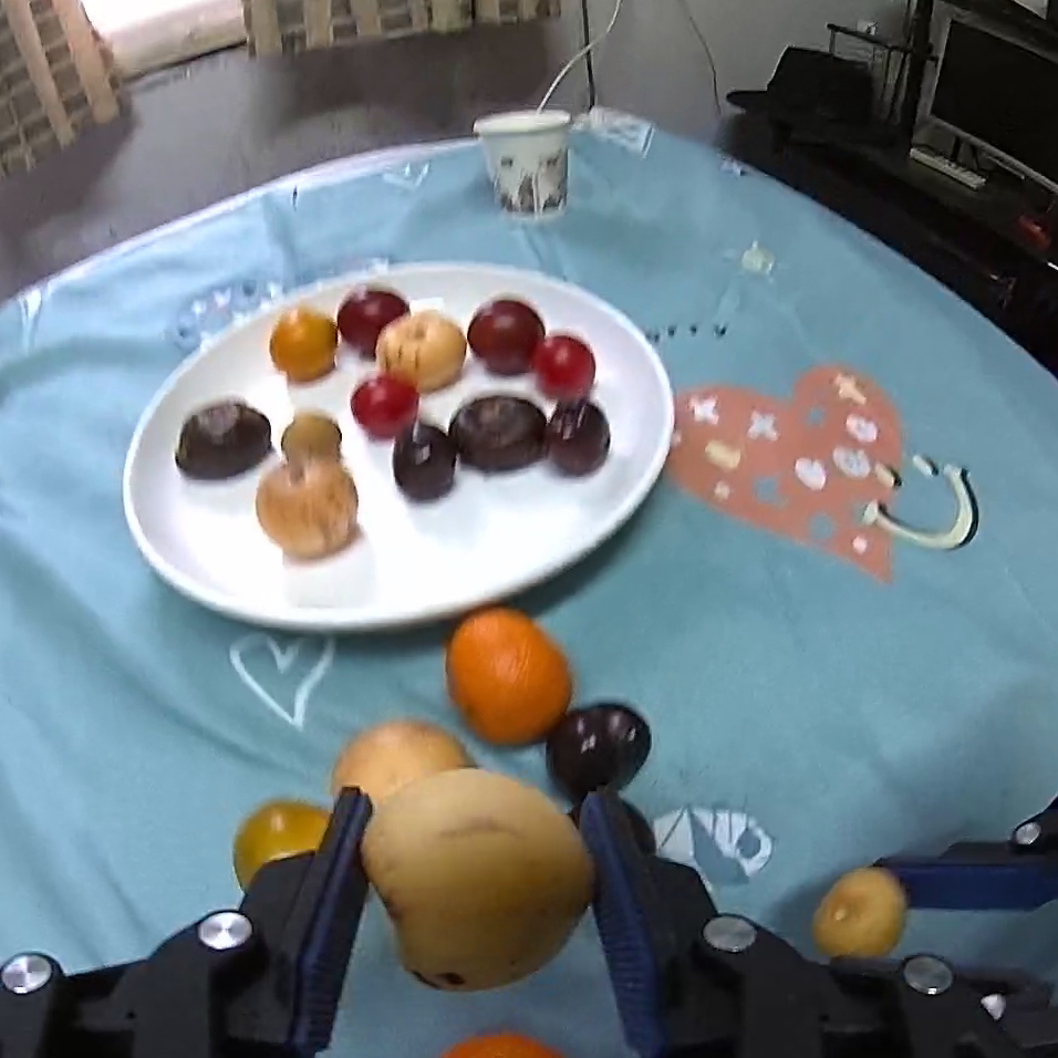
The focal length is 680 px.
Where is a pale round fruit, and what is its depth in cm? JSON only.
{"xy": [477, 869], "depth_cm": 9.7}
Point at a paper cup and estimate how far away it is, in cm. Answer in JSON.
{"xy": [527, 145], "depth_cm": 39.0}
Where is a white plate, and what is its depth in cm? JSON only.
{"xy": [465, 549], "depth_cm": 27.3}
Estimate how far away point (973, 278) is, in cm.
70.4
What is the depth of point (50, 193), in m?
0.721
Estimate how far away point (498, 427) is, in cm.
28.1
